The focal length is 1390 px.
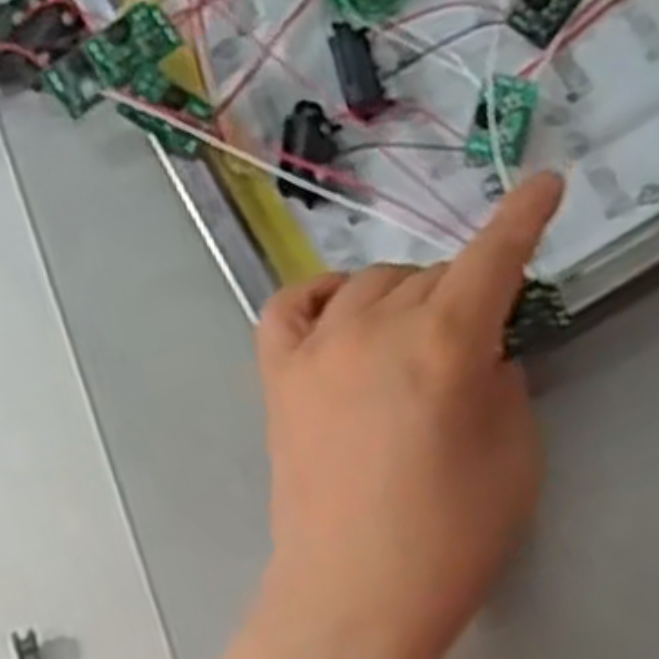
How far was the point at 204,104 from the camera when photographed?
1.496 ft

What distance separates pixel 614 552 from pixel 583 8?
0.186m

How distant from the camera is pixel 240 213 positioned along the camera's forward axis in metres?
0.452

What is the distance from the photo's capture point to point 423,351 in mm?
358

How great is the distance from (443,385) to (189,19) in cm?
17.7

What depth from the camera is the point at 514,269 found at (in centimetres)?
38.4

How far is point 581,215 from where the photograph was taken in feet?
1.467

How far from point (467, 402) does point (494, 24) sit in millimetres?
168

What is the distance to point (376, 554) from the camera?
1.139 ft

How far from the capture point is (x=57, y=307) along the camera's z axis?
47.3 centimetres

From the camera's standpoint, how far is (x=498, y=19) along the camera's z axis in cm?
47.3

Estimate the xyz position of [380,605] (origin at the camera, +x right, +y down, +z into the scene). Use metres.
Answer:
(0.013, 0.067, 0.346)

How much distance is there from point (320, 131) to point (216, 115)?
34 millimetres

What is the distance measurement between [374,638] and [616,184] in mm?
182

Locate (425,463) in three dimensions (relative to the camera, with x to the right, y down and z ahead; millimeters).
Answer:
(25, 34, 353)

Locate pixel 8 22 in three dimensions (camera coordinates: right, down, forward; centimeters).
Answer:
(-11.1, -10.7, 49.1)

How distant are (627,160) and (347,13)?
0.355 feet

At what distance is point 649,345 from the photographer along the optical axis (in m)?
0.421
